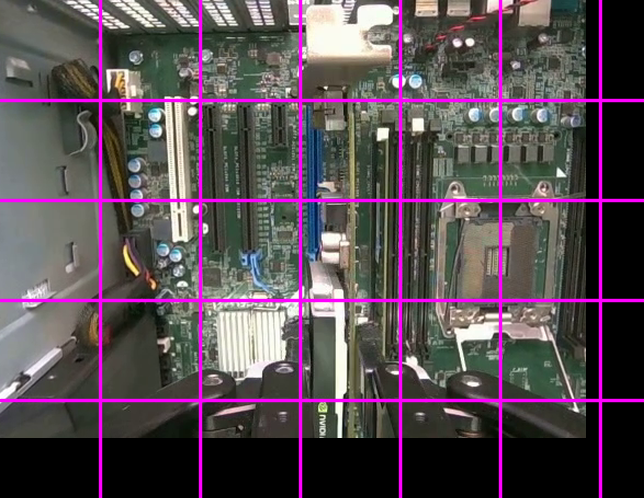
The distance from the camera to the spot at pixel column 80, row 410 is 17.9cm.
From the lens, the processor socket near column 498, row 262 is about 27.2cm away.
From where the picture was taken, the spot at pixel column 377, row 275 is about 27.3cm away.
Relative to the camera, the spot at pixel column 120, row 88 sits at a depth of 23.5cm.
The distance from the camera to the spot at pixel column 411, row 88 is 25.5cm.
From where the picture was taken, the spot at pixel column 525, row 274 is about 27.2cm away.
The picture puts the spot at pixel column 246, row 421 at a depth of 9.8cm.
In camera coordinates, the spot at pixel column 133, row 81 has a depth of 24.6cm.
